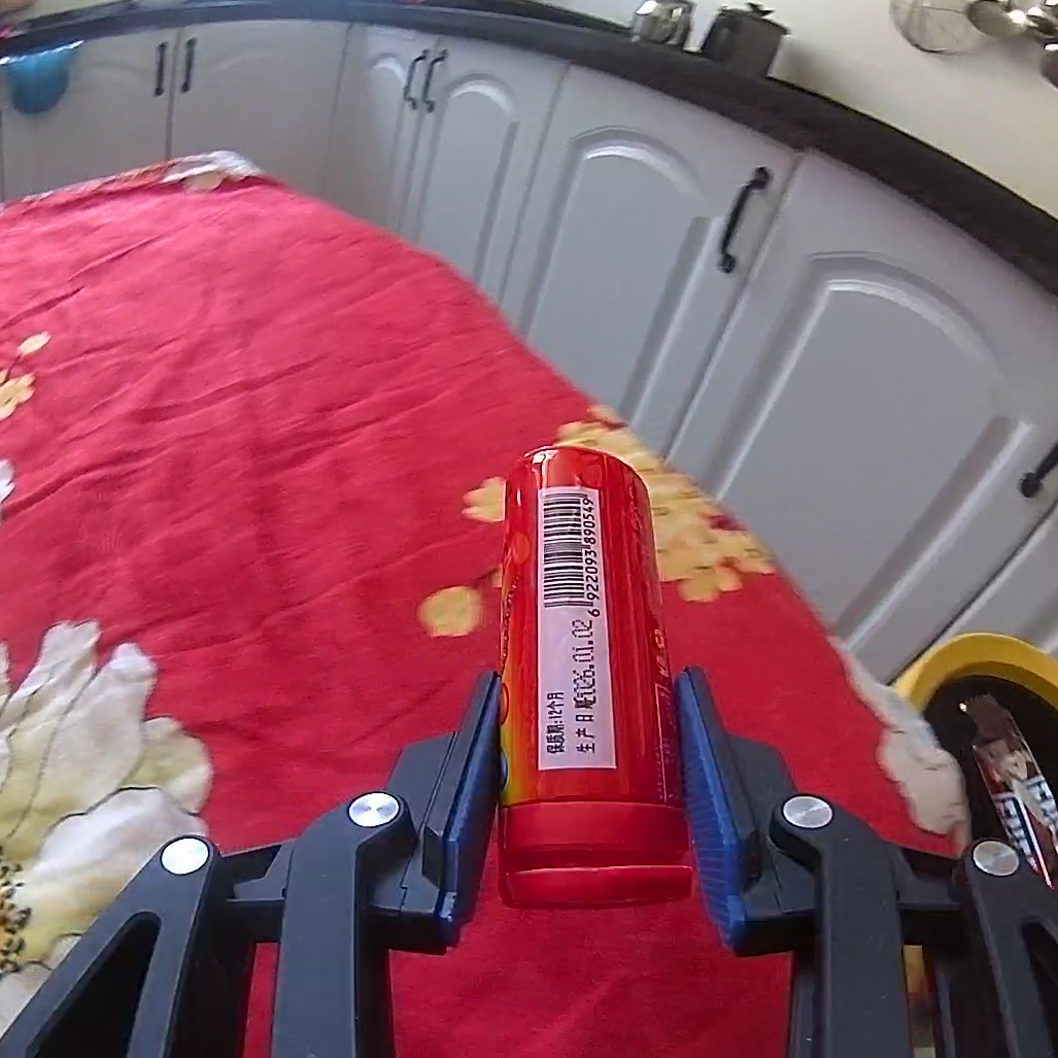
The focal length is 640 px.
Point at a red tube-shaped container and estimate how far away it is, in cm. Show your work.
Location: (581, 650)
Opposite edges: (501, 677), (670, 670)
Size in the image = sqrt((670 - 501)**2 + (677 - 670)**2) = 169 px
Actual size ~ 3.0 cm
Depth = focal length * actual size / size in the image = 640 * 3.0 / 169 = 11.4 cm
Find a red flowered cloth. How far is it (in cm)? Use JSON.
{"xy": [171, 382], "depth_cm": 21.2}
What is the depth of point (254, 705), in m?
0.145
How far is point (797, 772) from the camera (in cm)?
17.3
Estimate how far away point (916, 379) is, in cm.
52.5
